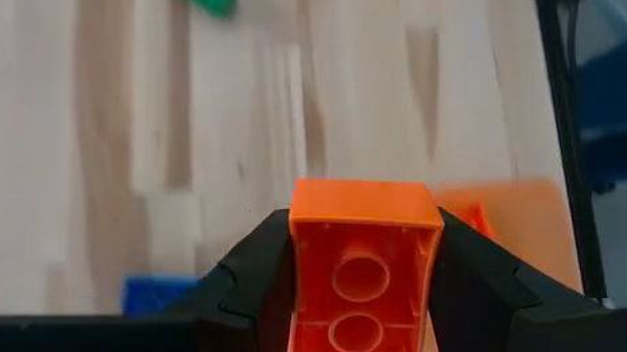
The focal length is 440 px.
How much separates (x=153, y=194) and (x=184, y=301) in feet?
0.914

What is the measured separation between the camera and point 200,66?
34.3 centimetres

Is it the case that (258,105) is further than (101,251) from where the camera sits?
Yes

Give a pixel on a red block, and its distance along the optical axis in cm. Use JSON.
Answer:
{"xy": [364, 301], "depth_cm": 9.1}

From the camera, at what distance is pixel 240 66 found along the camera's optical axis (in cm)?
34.8

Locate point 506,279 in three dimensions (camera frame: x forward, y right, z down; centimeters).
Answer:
(7.0, 3.1, 1.7)

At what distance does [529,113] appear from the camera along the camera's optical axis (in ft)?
1.265

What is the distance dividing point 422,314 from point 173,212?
264 millimetres

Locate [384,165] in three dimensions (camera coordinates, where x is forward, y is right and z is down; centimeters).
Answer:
(35.7, 5.8, -0.9)

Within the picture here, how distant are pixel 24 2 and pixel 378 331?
1.212 ft

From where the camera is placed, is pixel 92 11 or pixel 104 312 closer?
pixel 104 312

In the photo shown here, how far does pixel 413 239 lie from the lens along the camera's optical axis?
8.8 cm

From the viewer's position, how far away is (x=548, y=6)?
1.313ft

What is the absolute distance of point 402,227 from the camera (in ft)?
0.286

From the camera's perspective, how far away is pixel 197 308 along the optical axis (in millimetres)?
62

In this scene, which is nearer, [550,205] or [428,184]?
[550,205]

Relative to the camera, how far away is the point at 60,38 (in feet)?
1.076

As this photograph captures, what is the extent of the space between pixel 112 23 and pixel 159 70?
0.053 metres
